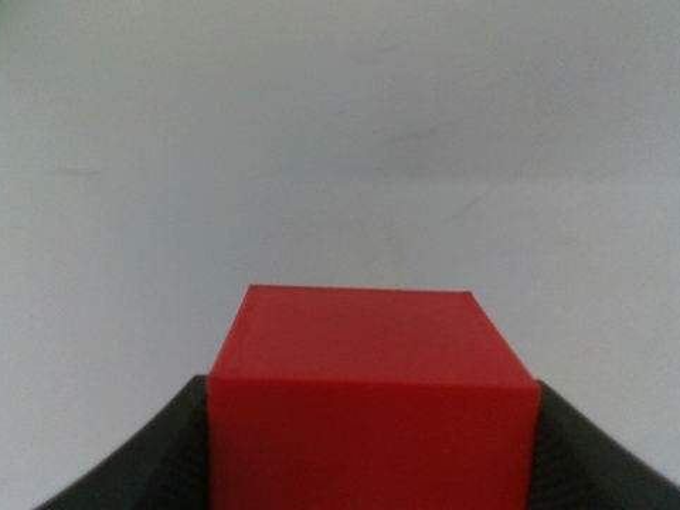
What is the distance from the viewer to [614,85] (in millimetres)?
232

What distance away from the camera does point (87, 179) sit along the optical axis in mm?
216

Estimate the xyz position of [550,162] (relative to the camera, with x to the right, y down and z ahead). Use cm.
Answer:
(7.5, -3.3, 23.1)

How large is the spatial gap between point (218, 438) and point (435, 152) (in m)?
0.15

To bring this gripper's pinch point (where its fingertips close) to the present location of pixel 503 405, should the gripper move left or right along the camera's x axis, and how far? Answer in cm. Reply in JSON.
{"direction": "right", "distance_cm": 2.3}

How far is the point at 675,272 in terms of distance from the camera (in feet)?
0.78

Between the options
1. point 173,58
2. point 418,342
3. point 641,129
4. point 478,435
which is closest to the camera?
point 478,435

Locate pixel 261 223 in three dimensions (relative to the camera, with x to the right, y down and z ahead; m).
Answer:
(-0.028, -0.011, 0.224)

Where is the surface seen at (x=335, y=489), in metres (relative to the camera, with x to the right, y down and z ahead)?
(-0.001, 0.038, 0.105)

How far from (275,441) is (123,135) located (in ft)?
0.48

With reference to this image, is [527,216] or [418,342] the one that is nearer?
[418,342]

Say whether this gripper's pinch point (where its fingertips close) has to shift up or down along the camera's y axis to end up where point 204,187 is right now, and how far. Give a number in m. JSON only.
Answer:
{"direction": "up", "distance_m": 0.055}

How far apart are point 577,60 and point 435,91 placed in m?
0.05

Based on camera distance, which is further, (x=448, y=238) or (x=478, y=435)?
(x=448, y=238)

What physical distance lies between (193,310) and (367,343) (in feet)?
0.39

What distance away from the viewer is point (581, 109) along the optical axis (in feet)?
0.76

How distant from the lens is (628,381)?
0.24 m

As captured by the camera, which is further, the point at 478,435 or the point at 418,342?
the point at 418,342

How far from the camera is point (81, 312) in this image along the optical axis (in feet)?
0.73

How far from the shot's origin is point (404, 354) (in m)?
0.12

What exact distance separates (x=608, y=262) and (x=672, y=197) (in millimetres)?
32

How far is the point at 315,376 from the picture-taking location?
10.5 cm

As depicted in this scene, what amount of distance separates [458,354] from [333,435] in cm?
3.0

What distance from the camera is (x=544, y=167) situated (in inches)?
9.07

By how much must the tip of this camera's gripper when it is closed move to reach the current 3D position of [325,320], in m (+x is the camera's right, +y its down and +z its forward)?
(-0.007, -0.017, 0.017)

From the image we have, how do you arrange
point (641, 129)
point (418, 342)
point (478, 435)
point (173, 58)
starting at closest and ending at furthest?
point (478, 435) → point (418, 342) → point (173, 58) → point (641, 129)

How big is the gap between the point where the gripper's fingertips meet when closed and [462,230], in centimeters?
12.5
